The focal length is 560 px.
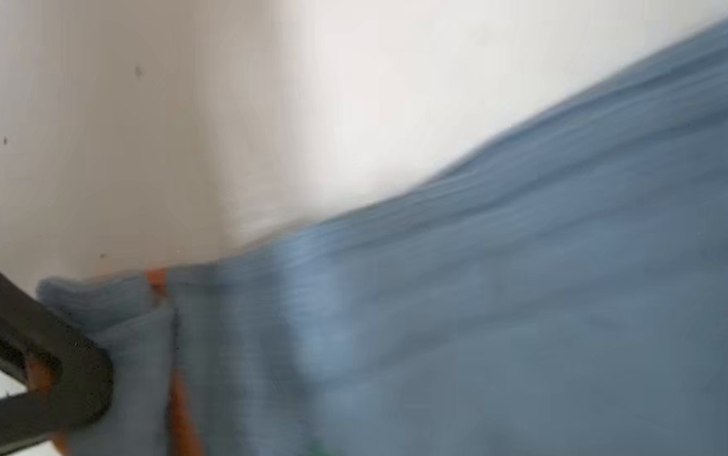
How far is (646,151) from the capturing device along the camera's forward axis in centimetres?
13.4

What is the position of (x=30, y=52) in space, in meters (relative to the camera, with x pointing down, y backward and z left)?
(-0.053, -0.158, 0.106)

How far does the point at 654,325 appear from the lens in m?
0.131

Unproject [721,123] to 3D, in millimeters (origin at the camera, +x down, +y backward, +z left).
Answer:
(-19, -132, -66)

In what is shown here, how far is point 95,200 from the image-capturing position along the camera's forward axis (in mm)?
154

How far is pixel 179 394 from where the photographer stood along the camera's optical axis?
0.144 metres

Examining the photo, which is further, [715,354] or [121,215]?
[121,215]

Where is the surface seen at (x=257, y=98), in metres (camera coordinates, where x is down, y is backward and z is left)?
(-0.032, -0.147, 0.029)

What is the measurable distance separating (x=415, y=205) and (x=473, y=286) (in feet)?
0.069

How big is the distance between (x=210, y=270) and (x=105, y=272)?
0.117 feet

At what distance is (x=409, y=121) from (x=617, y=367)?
0.064 meters

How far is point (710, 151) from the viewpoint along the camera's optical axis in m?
0.132

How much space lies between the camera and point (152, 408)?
136 mm

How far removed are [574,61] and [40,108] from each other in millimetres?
145

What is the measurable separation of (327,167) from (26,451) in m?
0.127

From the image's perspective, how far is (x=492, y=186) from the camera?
138 mm

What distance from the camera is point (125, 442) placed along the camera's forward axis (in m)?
0.130

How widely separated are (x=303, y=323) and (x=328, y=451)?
0.029 meters

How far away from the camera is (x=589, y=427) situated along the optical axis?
0.132 meters
